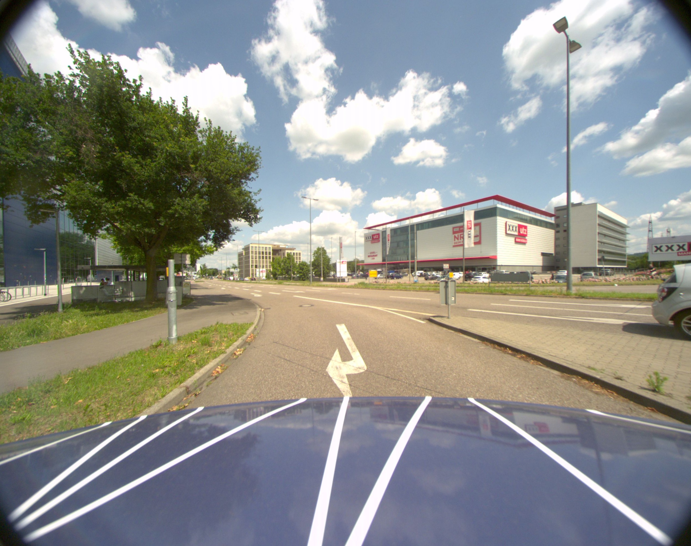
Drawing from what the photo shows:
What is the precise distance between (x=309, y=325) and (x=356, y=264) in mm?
58950

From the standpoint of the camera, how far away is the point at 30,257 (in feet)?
113

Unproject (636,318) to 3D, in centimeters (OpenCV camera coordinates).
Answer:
(850, 126, 712)

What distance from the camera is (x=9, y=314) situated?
12.0m

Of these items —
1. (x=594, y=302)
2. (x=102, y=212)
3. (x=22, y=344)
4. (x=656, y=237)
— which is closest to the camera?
(x=22, y=344)

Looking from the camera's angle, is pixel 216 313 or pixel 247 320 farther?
pixel 216 313

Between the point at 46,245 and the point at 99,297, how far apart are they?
132 ft

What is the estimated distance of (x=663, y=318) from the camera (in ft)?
15.6

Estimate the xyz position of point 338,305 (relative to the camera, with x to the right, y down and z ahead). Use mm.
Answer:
(-428, 1598, 12803)

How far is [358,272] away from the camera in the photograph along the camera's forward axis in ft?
205

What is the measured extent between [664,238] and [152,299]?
2922 inches

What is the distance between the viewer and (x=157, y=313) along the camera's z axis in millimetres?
10447

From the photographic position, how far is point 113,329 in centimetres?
784

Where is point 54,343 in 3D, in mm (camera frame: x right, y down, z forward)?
(-7764, 1790, 6443)

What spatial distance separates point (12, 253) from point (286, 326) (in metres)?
46.1

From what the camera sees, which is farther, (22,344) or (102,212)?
(102,212)

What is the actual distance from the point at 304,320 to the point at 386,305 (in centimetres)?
494

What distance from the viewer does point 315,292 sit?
72.4 ft

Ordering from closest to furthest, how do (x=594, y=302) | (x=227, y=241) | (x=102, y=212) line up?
1. (x=102, y=212)
2. (x=594, y=302)
3. (x=227, y=241)

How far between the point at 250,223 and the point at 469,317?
1282cm

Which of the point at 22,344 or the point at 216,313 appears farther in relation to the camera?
the point at 216,313

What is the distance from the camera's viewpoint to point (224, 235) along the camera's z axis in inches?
655

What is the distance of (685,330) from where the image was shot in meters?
4.52
